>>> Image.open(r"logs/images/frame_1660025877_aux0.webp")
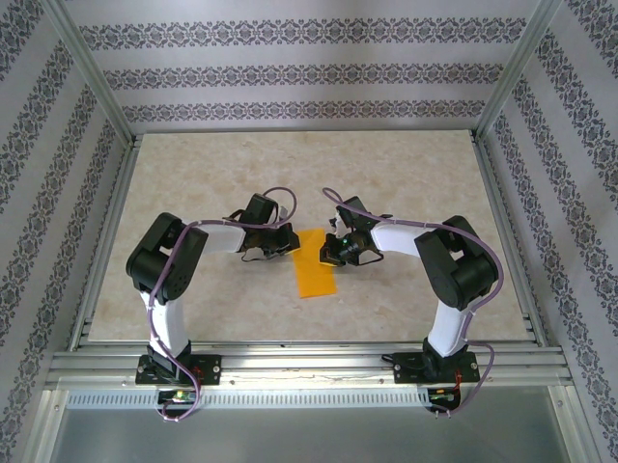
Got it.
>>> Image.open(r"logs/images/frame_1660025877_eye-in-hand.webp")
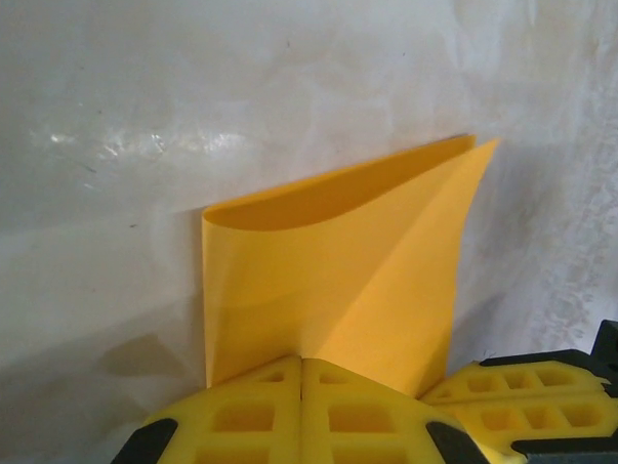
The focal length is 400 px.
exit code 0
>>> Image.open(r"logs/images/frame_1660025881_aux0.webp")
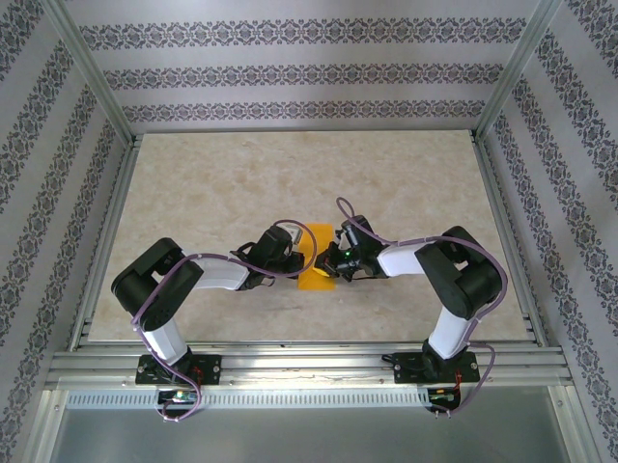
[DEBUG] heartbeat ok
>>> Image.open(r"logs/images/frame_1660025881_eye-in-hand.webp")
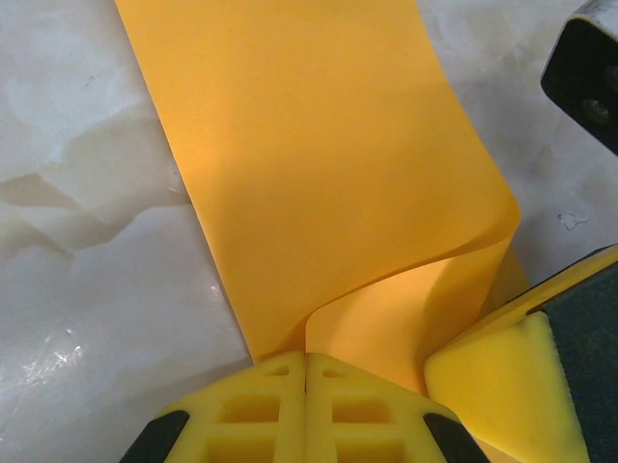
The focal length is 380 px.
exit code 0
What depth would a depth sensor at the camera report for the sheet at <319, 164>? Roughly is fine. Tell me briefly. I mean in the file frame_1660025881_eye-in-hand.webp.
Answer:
About 108 mm from the camera.
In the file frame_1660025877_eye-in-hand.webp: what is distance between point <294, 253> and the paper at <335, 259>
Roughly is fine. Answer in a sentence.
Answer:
It comes to 14 mm.
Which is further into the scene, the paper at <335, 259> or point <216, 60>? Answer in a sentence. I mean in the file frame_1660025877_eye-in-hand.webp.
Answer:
My answer is the paper at <335, 259>.
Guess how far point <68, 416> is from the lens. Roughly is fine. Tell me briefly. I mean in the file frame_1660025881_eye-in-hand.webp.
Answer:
77 mm from the camera.
